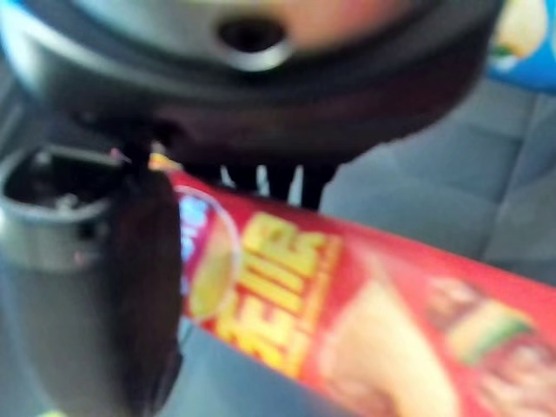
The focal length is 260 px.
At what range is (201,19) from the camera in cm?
3.9

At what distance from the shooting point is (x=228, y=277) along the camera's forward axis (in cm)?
8.1

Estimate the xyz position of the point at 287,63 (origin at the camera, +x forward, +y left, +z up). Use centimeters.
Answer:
(4.3, -0.2, 2.5)

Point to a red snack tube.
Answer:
(347, 313)

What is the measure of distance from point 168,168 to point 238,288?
0.186 feet

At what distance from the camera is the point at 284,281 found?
76 millimetres

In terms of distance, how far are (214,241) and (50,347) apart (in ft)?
0.151

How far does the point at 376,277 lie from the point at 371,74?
5.0 centimetres

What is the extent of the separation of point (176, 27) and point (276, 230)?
0.055 meters

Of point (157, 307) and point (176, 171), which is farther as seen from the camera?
point (176, 171)

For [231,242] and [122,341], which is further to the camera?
[231,242]

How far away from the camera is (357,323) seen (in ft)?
0.231

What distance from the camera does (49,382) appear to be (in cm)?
6.6

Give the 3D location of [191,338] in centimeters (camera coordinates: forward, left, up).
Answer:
(24.2, 7.9, -11.2)

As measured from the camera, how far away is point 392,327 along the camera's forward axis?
0.224 ft

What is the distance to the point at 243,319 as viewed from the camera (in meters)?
0.078

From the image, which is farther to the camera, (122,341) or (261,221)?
(261,221)

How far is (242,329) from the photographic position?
3.07 inches
